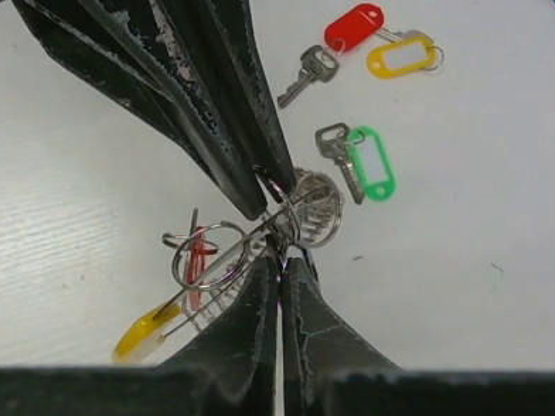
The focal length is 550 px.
Is the green tag @ (365, 146) thinner than 5 cm in width?
Yep
If we moved the yellow tag @ (399, 58) instead of the camera, which way sideways would it need to go to be horizontally centred in the photo?
Left
Keeping the camera still, which direction would the green tag @ (365, 146) have to move to be centred left-to-right in the image? Answer left or right.
Left
Which way in the image, up or down, should the robot move the red-tagged key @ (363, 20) to put it at the green tag @ (365, 146)?
Down
